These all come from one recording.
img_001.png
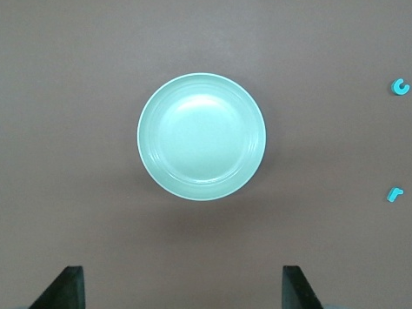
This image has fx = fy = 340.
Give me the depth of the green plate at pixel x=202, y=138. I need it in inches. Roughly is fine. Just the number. 21
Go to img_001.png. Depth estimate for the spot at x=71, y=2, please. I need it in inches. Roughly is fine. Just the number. 20
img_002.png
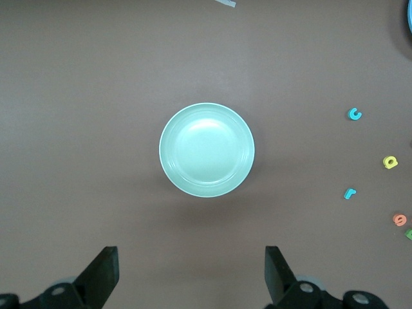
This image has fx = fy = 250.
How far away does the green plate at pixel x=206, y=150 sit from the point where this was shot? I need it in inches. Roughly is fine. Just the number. 21
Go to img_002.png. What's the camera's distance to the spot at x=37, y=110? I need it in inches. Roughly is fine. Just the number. 21
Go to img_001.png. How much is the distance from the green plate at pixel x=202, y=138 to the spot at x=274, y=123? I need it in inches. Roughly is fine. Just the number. 5
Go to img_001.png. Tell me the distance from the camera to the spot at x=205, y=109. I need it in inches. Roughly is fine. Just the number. 21
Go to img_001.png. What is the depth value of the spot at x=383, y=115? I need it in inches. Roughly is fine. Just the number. 21
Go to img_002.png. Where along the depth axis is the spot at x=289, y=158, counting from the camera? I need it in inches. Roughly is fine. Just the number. 21
